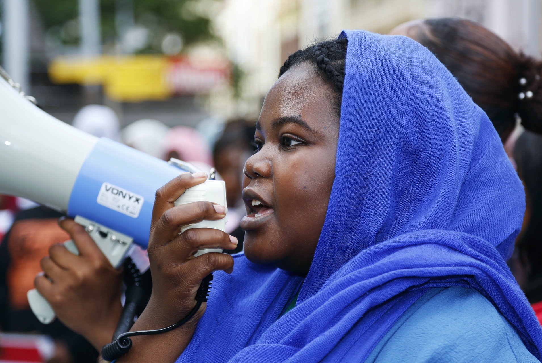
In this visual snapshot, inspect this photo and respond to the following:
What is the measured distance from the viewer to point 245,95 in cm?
2317

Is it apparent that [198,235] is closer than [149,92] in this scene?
Yes

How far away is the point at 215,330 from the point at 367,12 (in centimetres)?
1461

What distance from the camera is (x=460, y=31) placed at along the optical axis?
5.70ft

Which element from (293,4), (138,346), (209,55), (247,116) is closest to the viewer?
(138,346)

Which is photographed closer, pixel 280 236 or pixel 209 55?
pixel 280 236

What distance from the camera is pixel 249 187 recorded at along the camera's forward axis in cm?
117

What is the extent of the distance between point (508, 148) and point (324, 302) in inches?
64.4

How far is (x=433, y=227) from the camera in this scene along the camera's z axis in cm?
105

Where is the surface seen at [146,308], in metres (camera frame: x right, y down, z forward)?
(-0.32, 0.33, 1.28)

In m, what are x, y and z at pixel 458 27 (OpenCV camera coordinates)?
(0.66, -0.54, 1.75)

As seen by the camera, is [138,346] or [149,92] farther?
[149,92]

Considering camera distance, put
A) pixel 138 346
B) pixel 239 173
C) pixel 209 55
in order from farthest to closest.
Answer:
pixel 209 55 → pixel 239 173 → pixel 138 346

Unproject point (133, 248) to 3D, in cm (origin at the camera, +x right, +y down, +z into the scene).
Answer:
(-49, 24, 177)

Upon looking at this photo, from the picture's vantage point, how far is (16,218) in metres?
2.99

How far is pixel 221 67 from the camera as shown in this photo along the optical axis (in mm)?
17266

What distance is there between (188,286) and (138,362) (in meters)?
0.27

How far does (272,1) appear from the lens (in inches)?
1113

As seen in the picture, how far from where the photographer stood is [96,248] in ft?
5.33

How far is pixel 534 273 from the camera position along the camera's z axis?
2.48 meters

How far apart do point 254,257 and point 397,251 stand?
33cm

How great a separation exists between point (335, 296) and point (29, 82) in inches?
793

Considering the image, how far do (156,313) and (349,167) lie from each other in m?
0.60
